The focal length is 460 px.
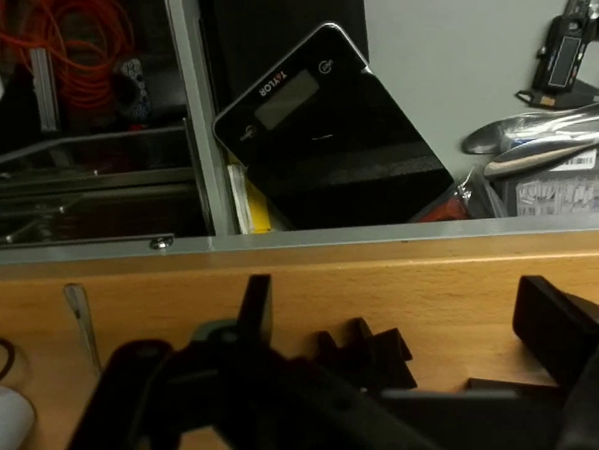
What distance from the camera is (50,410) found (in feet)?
1.455

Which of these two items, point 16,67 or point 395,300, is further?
point 16,67

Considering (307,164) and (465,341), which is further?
(307,164)

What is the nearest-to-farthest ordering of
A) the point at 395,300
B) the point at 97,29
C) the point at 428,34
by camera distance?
1. the point at 395,300
2. the point at 428,34
3. the point at 97,29

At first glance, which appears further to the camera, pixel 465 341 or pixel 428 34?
pixel 428 34

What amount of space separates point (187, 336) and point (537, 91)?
384mm

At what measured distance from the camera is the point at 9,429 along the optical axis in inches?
16.35

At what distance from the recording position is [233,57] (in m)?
0.417

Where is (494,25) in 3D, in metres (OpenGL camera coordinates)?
(0.174, 0.178, -0.407)

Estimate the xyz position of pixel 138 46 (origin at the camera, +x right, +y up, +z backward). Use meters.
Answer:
(-0.445, 0.494, -1.282)

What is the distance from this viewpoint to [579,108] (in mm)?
419

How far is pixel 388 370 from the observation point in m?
0.337

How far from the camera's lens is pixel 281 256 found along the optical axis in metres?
0.375

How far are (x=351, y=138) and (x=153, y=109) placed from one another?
0.987 m

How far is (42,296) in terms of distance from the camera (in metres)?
0.393

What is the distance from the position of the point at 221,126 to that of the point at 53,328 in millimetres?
233

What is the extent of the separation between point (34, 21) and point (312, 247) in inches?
49.62

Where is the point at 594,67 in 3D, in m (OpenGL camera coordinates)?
(0.267, 0.142, -0.409)

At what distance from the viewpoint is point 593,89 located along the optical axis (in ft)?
1.356

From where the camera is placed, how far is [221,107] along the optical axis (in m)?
0.457

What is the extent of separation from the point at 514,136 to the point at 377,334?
222 millimetres

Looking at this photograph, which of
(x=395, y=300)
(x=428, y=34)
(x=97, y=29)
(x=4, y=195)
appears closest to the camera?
(x=395, y=300)

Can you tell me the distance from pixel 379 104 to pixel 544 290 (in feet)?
0.986
